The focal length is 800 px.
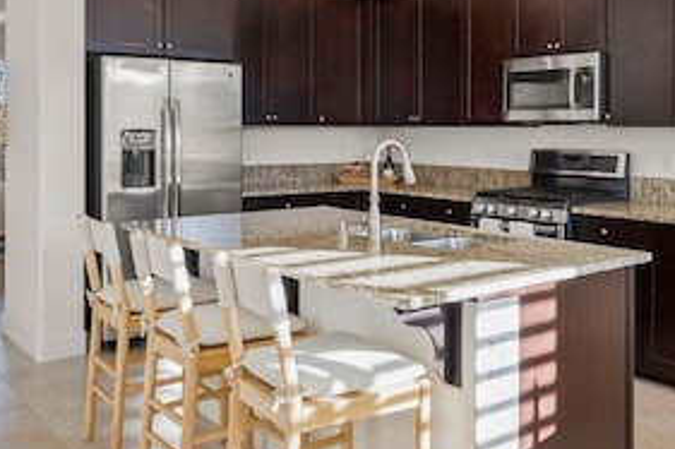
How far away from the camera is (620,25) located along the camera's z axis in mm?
4316

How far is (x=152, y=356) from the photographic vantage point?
122 inches

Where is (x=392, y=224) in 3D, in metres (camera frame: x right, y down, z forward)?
(0.24, -0.01, 3.35)

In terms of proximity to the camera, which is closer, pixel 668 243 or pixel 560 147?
pixel 668 243

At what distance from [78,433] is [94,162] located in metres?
1.68

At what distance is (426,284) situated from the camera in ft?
7.09

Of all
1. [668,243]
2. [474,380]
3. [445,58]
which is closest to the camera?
[474,380]

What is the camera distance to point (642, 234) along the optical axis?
13.0 ft

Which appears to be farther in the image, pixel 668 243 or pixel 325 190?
pixel 325 190

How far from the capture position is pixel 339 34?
6.10 m

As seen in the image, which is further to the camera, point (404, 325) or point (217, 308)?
point (217, 308)

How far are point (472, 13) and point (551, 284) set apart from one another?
3352 millimetres

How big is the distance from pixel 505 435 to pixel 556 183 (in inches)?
120

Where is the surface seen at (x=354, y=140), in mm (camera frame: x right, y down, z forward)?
(153, -716, 6686)

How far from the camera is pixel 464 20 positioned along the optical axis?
17.7 ft

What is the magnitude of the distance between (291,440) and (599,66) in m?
3.14

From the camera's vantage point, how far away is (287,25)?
5851mm

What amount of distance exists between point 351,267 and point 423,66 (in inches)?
144

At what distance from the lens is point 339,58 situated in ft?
20.1

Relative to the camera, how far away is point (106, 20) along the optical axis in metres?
4.79

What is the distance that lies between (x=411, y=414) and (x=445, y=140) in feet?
12.6

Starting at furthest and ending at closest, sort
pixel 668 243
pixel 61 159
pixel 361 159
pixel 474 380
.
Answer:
pixel 361 159 > pixel 61 159 > pixel 668 243 > pixel 474 380

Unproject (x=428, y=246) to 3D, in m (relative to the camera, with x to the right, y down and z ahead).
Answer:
(0.33, 0.07, 2.85)
